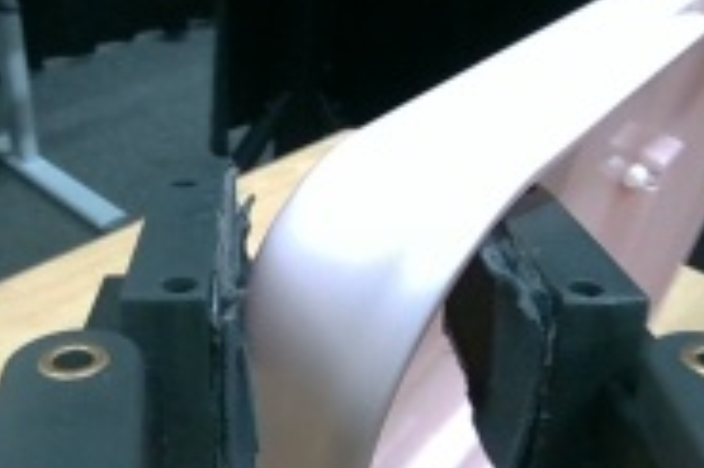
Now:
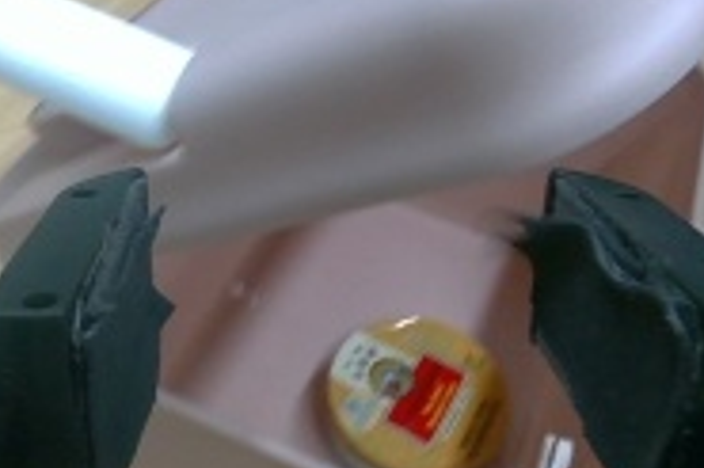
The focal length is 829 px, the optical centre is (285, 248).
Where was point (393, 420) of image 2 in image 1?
out of view
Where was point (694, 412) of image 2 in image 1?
on the gripper
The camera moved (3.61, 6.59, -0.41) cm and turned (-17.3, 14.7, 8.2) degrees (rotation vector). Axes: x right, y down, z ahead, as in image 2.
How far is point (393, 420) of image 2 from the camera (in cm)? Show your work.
Same point in image 1: out of view, so can't triangulate
Depth ~ 30.5 cm
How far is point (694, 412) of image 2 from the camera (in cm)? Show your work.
Same point in image 1: it moves with the camera, so can't triangulate
Depth ~ 7.8 cm
